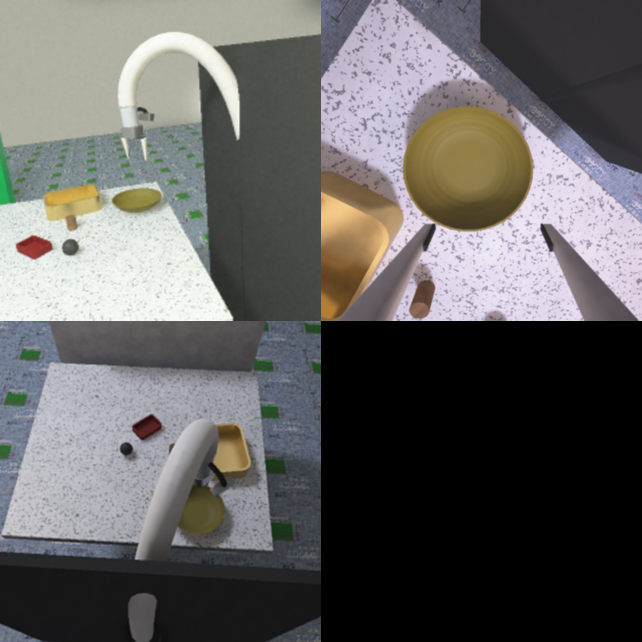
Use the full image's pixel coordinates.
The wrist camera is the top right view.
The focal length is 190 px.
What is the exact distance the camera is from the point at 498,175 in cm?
28.2

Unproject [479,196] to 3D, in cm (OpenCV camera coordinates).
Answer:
(-0.2, 5.4, 28.7)

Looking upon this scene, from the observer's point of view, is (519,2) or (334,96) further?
(519,2)

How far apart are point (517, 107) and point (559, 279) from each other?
0.71 metres

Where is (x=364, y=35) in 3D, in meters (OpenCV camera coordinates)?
(-0.145, -0.156, 0.246)

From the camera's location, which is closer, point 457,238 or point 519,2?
point 457,238

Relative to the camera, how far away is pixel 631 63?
0.33 m

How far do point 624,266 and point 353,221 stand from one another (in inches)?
17.40

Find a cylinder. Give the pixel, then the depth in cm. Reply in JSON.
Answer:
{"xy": [422, 299], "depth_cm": 28.9}

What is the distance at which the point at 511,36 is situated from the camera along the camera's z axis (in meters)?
0.57

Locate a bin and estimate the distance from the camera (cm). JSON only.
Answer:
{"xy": [328, 243], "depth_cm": 30.3}

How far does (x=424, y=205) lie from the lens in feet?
0.86

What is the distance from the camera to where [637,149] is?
0.59m

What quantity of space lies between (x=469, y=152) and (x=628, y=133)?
0.52 meters

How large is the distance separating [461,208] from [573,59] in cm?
41.9

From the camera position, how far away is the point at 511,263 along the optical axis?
0.32m

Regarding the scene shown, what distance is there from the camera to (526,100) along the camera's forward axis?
873mm

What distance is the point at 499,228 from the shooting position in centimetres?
30.4

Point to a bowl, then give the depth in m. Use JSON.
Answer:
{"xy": [467, 168], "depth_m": 0.279}
